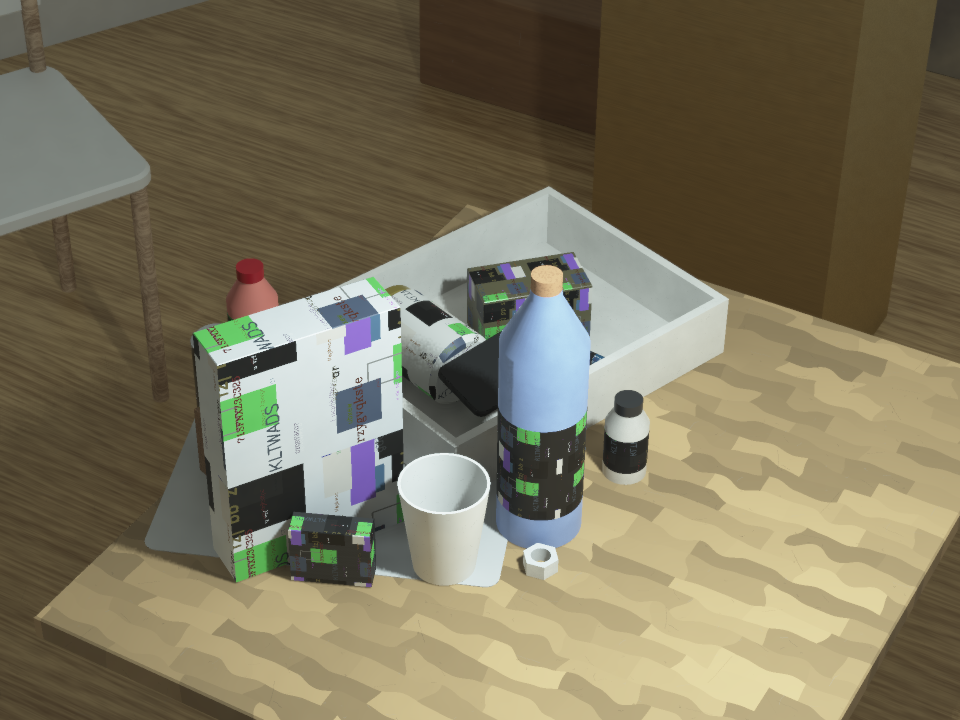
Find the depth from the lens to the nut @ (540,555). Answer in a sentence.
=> I'd say 2.08 m.
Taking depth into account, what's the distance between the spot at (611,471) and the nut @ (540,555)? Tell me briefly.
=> About 0.14 m apart.
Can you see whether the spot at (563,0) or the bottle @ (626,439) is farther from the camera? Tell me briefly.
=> The spot at (563,0).
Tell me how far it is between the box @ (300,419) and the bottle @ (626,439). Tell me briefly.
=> Looks like 0.36 m.
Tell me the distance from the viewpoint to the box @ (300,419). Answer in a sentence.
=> It's about 1.97 m away.
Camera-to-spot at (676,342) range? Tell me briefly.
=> Maybe 2.28 m.
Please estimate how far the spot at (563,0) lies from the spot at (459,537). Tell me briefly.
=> About 2.35 m apart.
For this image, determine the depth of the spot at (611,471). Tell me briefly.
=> Around 2.17 m.
